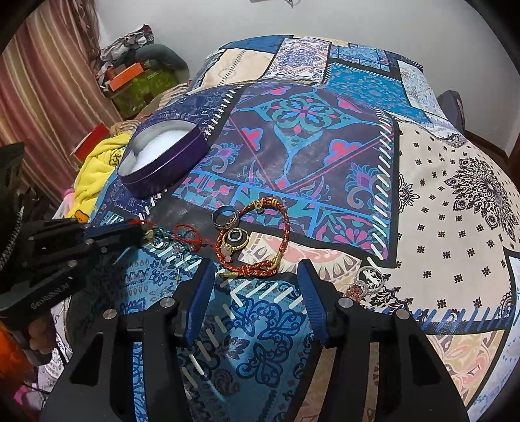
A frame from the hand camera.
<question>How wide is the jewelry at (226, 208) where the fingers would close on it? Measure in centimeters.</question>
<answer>2.1 centimeters</answer>
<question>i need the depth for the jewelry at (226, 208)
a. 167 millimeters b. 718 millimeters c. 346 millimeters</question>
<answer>a.</answer>
